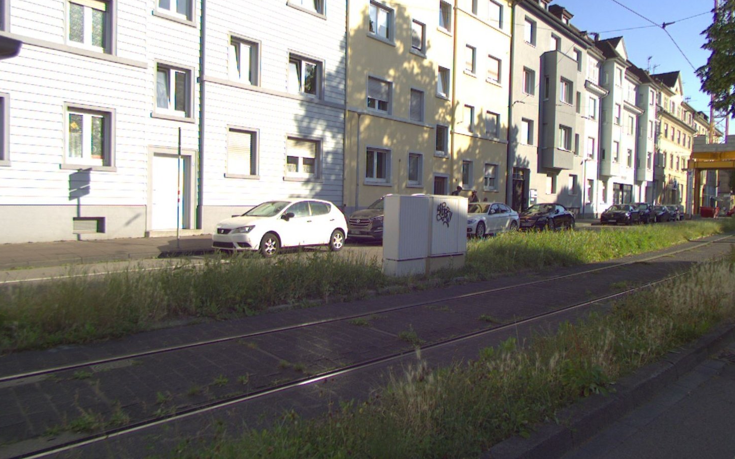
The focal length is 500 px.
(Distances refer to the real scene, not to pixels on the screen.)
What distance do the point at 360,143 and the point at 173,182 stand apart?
8.35 m

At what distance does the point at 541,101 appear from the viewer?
110 ft

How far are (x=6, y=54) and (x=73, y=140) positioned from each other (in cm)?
910

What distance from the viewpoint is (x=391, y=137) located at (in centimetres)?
2232

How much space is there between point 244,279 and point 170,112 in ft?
33.2

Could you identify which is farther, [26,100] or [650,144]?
[650,144]

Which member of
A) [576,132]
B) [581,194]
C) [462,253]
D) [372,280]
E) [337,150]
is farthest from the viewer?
[581,194]

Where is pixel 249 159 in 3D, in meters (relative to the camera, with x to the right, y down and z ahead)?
(-4.04, -2.29, 16.92)

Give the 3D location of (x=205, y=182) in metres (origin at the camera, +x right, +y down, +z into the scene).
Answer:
(-5.08, -1.44, 15.55)

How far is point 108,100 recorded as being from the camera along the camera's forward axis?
43.3ft

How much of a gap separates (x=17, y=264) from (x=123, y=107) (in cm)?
540

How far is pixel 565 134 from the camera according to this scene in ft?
116

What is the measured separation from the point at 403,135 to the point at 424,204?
47.2 ft

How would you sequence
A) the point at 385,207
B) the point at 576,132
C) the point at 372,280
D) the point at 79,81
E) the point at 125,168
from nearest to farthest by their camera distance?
the point at 372,280 → the point at 385,207 → the point at 79,81 → the point at 125,168 → the point at 576,132

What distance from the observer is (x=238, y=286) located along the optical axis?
21.7 ft

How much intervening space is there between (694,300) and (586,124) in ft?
121

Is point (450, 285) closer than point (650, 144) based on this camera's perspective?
Yes

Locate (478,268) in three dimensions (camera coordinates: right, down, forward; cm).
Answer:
(217, 73, 995)

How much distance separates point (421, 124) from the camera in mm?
23882

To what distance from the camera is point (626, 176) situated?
4910cm

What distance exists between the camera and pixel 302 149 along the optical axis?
18.6 m

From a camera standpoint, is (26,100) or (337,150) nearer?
(26,100)

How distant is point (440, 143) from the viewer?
89.0ft
